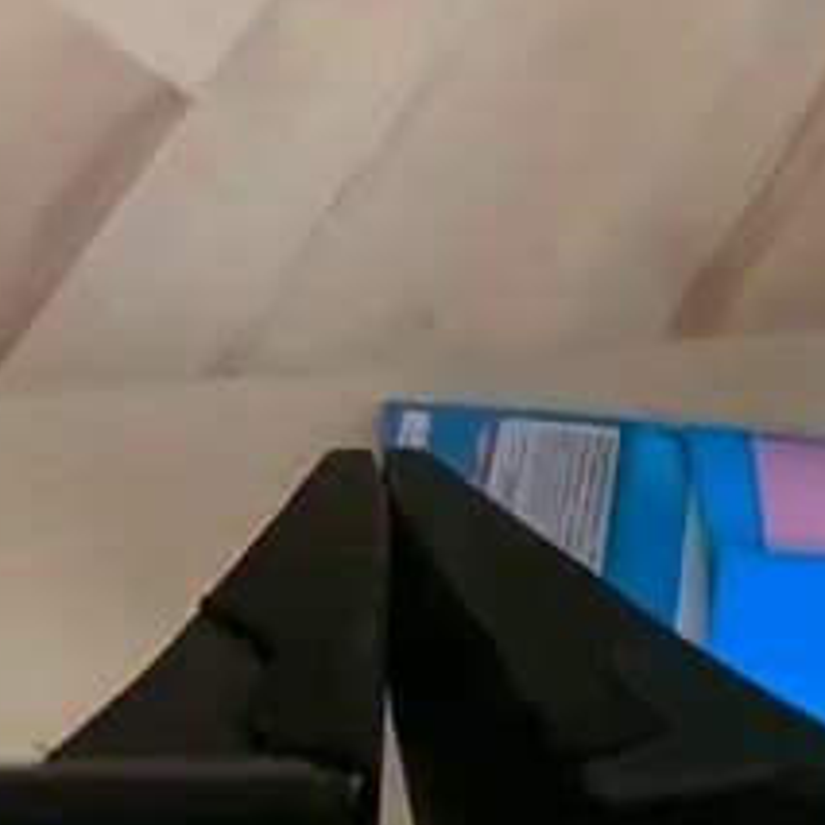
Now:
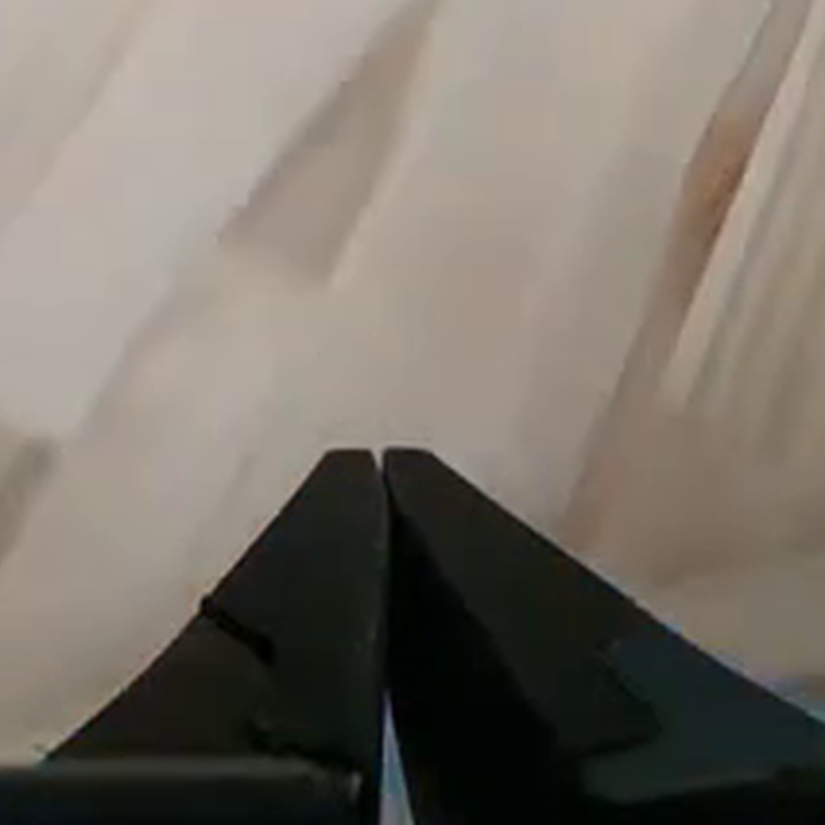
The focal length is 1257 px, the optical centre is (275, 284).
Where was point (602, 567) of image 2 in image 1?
[757, 302]
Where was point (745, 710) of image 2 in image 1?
on the gripper
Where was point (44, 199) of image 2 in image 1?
out of view
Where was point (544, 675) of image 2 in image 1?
on the gripper
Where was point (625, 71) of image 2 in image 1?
out of view
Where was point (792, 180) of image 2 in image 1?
out of view
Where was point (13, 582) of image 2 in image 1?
[124, 230]
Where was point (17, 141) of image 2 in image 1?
out of view
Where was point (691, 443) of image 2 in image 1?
out of view
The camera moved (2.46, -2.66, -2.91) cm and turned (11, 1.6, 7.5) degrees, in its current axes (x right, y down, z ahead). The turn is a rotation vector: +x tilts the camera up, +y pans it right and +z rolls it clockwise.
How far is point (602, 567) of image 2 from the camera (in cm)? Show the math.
Same point in image 1: (757, 302)
Lens distortion: small
Corrected for the turn = (757, 302) rotated by (-11, -1.6, -7.5) degrees = (739, 483)
Disparity in x = 739 − 602 = 137 px
Pixels from centre = 739 − 275 = 464 px
Depth = (focal length × move right − pixels from centre × move ahead) ÷ disparity = (1257 × 2.46 − 464 × (-2.91)) ÷ 137 = (3092.22 − (-1350.24)) ÷ 137 = 4442.46 ÷ 137 = 32.4 cm
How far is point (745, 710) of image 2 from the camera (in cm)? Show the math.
Same point in image 1: it moves with the camera, so can't triangulate
Depth ≈ 6.2 cm
